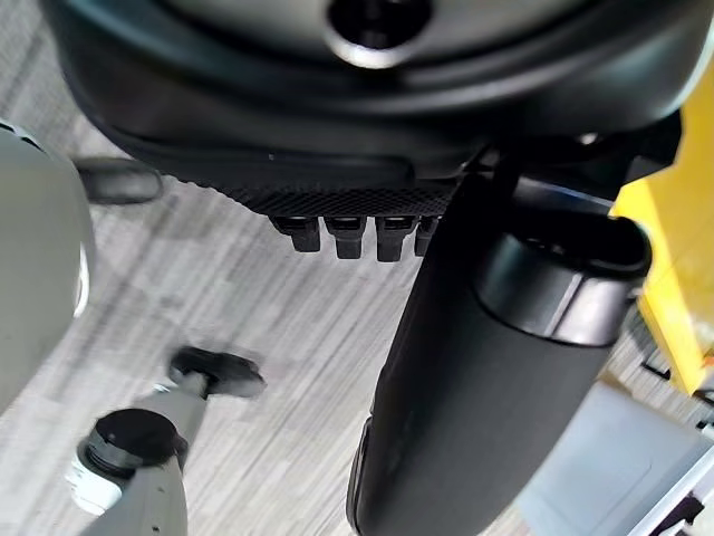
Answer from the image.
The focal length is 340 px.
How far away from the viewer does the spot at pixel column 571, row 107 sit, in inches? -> Around 1.9 inches.
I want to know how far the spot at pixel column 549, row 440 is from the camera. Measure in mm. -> Around 64 millimeters.
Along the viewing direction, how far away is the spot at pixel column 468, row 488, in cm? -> Around 6.9 centimeters.
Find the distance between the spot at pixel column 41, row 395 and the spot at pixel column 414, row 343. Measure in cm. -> Around 81.5 centimeters.
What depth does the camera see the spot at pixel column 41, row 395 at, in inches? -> Around 23.2 inches.
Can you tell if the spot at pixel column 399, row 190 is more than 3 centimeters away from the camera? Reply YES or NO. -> YES.
